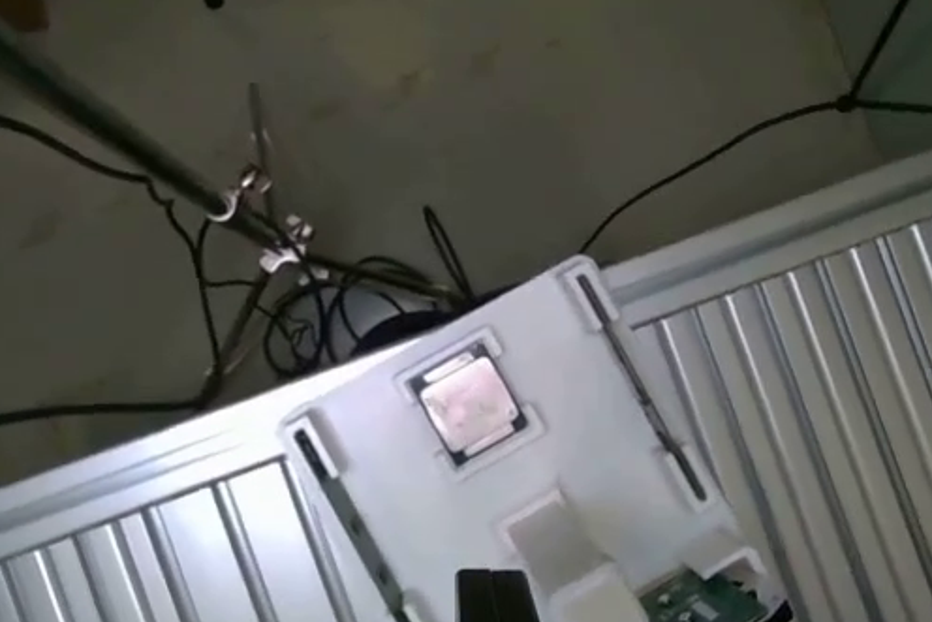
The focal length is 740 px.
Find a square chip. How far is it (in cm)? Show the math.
Position in the image: (470, 404)
Opposite edges: (444, 360), (493, 447)
Apparent size = √((493 − 444)² + (447 − 360)²) = 100 px
Physical size ≈ 5.2 cm
Distance from the camera = focal length × physical size / apparent size = 740 × 5.2 / 100 = 38.5 cm
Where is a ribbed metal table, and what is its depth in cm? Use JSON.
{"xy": [891, 348], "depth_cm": 42.4}
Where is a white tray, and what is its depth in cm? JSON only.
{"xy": [572, 356], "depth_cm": 40.5}
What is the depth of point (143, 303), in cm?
124.5
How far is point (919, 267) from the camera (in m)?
0.427
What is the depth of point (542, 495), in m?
0.398
